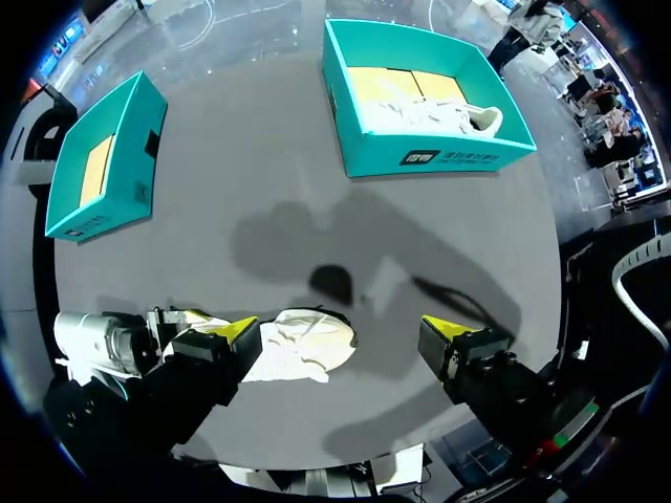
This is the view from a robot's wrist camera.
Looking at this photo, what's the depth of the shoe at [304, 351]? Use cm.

27 centimetres.

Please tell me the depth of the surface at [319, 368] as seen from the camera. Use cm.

27 centimetres.

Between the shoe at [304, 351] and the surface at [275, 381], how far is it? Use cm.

13 centimetres.

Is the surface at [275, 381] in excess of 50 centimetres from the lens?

No.

